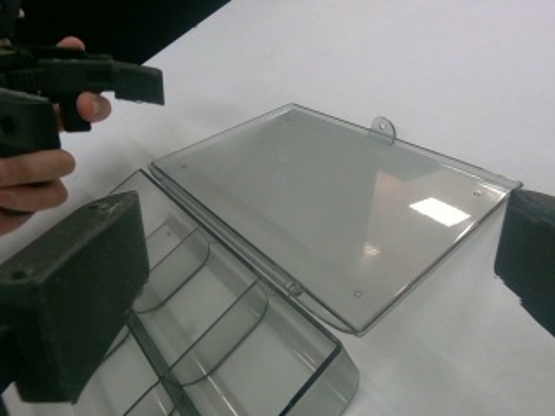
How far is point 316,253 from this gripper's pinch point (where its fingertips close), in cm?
9.7

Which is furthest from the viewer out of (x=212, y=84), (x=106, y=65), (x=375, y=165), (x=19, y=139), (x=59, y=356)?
(x=212, y=84)

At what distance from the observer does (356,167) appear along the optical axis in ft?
0.779

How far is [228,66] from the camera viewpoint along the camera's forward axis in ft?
1.316

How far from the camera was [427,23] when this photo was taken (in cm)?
31.5

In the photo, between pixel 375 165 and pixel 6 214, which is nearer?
pixel 375 165

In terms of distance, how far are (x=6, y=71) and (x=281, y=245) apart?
7.86 inches

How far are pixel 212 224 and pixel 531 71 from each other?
0.730ft

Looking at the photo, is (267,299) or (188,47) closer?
(267,299)

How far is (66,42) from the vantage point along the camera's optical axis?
0.924 feet

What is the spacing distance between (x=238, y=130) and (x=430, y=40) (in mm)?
172

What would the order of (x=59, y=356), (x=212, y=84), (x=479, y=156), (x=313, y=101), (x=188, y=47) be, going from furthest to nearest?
1. (x=188, y=47)
2. (x=212, y=84)
3. (x=313, y=101)
4. (x=479, y=156)
5. (x=59, y=356)

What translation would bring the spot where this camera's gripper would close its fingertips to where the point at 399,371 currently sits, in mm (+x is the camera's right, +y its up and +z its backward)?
(37, -61, -42)

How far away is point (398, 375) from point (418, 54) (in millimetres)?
243

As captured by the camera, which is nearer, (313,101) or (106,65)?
(106,65)

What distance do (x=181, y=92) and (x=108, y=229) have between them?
0.355 metres

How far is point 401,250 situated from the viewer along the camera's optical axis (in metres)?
0.189

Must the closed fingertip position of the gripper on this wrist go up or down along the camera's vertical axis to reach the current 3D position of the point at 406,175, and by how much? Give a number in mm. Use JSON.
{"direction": "up", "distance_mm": 25}

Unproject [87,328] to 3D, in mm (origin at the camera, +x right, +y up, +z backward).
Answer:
(-33, -21, -66)

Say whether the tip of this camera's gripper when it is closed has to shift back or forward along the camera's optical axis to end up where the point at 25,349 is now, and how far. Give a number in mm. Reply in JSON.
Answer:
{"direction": "back", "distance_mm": 53}

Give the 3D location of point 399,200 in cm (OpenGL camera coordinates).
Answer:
(6.9, 0.4, -20.9)

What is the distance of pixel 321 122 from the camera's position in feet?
0.921

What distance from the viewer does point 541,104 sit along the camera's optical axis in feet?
0.702

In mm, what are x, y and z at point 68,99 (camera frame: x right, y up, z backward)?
(-143, 74, -263)

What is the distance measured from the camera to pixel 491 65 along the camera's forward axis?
0.827ft

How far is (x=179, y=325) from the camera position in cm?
20.8

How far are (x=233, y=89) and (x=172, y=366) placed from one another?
0.850ft
